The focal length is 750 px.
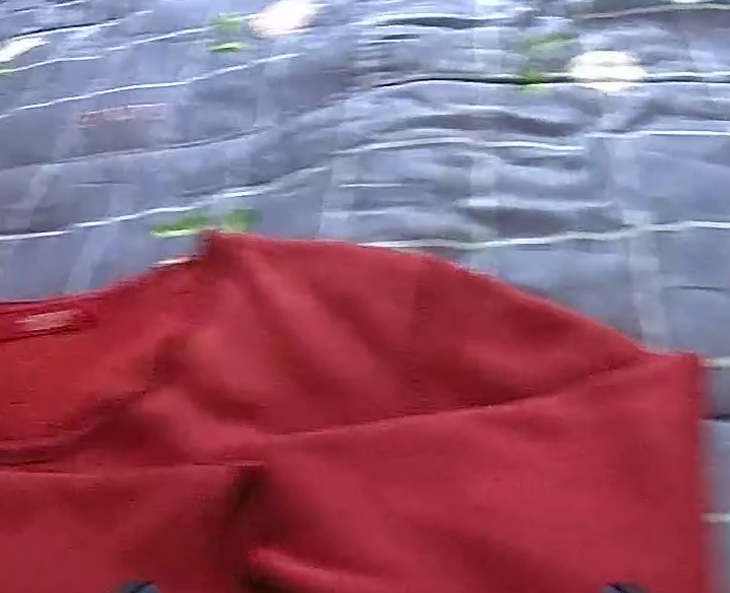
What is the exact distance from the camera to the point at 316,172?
1.247ft

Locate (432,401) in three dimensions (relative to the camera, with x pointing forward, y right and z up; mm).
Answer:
(267, 24, -37)

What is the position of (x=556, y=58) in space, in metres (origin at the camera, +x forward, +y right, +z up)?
(0.414, 0.109, 0.140)

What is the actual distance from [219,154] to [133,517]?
0.23 meters

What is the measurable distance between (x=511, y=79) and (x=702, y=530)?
0.28 metres

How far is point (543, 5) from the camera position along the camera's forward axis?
45.3 cm

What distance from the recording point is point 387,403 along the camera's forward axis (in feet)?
0.88

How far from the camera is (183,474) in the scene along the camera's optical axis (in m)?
0.26

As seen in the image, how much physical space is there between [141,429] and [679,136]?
11.31 inches

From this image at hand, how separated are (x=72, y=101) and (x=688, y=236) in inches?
16.31

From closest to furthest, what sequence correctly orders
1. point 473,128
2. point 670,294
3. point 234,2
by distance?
point 670,294
point 473,128
point 234,2

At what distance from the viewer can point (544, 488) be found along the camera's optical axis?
0.732 feet

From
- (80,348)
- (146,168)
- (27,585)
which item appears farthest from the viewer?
(146,168)

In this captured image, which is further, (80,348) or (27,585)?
(80,348)

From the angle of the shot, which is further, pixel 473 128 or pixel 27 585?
pixel 473 128

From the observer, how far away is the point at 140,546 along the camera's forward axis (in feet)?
0.80

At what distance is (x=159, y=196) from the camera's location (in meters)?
0.41

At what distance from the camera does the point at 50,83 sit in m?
0.53

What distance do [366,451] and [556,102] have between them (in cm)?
23.0

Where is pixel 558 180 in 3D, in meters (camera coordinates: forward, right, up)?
(0.341, 0.089, 0.056)

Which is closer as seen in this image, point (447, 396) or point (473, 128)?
point (447, 396)

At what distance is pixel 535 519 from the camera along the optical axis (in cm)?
21.5

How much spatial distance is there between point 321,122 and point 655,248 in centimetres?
19.5
